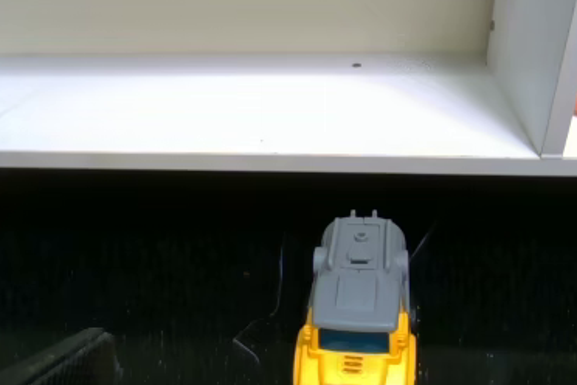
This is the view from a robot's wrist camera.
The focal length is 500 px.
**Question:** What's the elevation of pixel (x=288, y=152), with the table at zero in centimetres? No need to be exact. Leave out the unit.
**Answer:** 10

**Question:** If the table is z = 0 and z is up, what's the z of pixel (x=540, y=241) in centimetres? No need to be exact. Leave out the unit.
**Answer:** 0

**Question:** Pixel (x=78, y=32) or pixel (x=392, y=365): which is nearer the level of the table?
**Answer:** pixel (x=392, y=365)

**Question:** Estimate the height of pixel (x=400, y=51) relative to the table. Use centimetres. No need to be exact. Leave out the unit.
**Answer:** 10

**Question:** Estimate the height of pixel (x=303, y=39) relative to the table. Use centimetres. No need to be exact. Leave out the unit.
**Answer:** 11

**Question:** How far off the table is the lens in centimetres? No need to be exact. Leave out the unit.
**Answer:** 23

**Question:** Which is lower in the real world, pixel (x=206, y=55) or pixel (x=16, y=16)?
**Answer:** pixel (x=206, y=55)

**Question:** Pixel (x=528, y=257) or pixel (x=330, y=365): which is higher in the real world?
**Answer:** pixel (x=330, y=365)

